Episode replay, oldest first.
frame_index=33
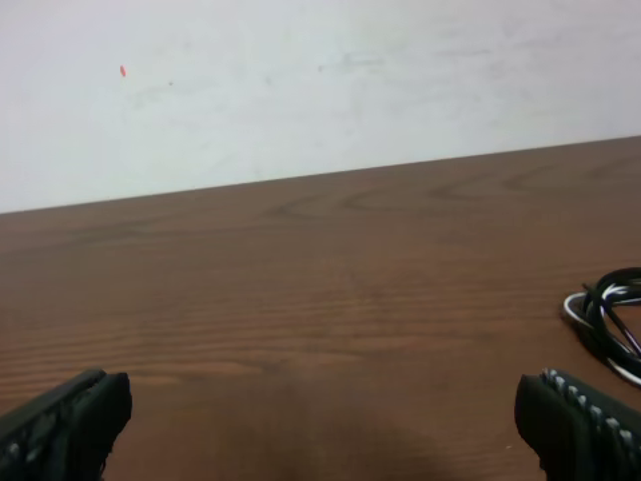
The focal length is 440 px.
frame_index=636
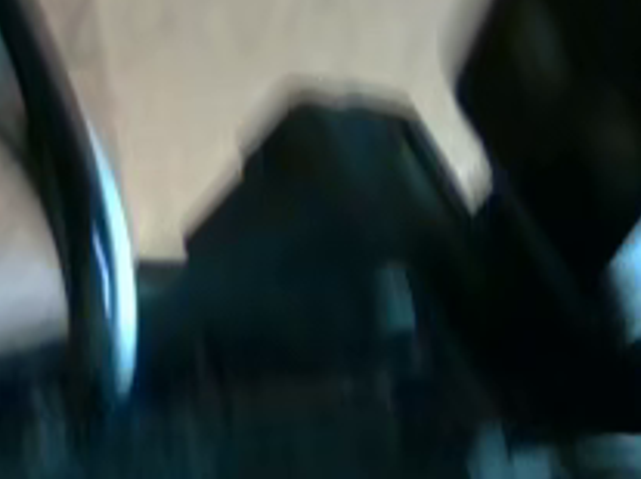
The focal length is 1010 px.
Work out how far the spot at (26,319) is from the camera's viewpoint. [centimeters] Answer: 71.2 cm
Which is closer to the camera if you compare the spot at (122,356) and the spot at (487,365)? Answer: the spot at (122,356)
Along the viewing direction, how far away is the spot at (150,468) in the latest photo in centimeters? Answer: 10.9 cm
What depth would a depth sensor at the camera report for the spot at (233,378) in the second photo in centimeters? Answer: 11.9 cm
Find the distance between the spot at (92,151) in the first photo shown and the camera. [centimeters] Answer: 57.9 cm
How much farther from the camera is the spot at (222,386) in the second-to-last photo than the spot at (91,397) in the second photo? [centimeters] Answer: 19.8 cm
